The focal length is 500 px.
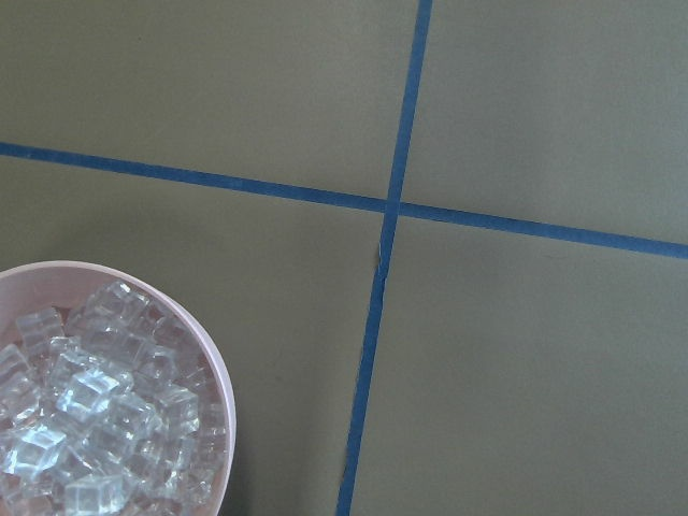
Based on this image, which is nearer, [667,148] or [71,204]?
[667,148]

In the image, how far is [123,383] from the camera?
0.32 m

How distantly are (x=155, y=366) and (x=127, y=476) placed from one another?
70 millimetres

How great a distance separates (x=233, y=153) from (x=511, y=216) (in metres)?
0.22

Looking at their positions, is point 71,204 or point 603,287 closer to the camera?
point 603,287

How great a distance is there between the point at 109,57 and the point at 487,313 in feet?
1.17

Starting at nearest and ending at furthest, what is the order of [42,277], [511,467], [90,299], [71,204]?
[42,277] → [90,299] → [511,467] → [71,204]

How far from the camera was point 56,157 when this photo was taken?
39.3 cm

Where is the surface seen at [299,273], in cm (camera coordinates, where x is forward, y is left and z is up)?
(37.5, 3.5, -1.3)

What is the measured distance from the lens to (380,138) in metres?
0.38

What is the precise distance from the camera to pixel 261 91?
38.7 cm

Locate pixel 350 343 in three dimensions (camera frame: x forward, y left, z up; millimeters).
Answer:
(369, -4, -65)

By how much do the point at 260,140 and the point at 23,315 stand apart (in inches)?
8.10

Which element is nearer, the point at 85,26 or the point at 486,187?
the point at 486,187

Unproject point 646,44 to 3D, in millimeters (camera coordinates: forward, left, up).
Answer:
(372, -227, 160)

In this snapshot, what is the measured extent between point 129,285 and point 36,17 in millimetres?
260

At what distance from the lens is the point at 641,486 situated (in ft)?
1.15

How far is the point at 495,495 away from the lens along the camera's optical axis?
35.6cm

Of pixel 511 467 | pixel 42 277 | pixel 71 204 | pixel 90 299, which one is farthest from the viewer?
pixel 71 204

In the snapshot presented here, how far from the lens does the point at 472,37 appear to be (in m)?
0.38

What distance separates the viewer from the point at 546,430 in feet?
1.17

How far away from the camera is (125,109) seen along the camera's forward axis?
393 millimetres

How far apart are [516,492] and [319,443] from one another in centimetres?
14.5
